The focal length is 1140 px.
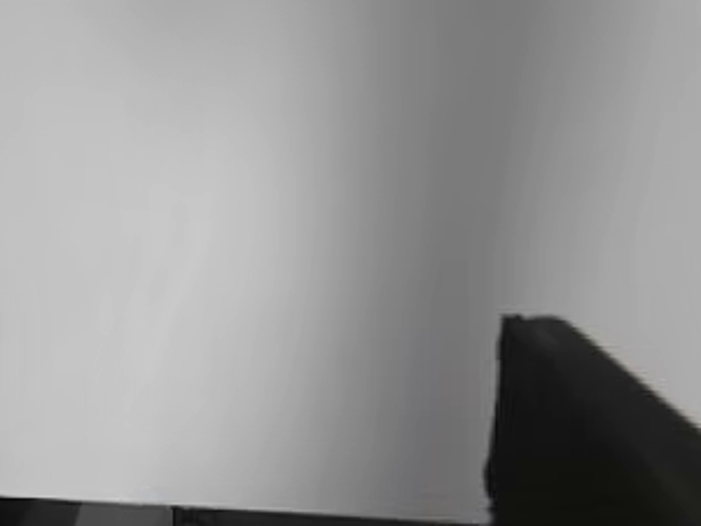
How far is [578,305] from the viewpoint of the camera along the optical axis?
0.334 metres

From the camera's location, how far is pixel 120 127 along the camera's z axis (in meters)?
0.316

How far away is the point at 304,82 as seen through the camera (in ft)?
1.030

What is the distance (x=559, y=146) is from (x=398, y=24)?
55 millimetres

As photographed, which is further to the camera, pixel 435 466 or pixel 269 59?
pixel 435 466

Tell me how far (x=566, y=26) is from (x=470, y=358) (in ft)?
0.318

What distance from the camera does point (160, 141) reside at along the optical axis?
12.50 inches

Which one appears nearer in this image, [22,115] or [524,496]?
[524,496]

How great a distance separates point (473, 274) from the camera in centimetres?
33.1

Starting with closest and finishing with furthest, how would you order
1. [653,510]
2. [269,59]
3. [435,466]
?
1. [653,510]
2. [269,59]
3. [435,466]

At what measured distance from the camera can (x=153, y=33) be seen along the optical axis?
30.9 centimetres

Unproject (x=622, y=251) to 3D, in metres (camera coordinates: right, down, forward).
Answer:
(0.075, -0.004, 0.330)

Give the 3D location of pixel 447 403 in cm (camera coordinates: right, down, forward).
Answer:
(2.7, 4.0, 34.1)

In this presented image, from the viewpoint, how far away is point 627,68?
1.035 feet

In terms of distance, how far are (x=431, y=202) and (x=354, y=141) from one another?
0.028 meters

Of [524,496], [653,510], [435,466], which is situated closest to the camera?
[653,510]

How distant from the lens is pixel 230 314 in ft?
1.090

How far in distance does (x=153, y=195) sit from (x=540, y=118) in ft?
0.360

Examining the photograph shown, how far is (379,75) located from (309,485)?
0.405 feet

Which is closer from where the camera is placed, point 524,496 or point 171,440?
point 524,496

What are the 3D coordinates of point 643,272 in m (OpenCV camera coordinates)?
(0.081, 0.002, 0.332)

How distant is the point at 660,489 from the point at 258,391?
0.836 feet

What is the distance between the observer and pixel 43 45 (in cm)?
30.9
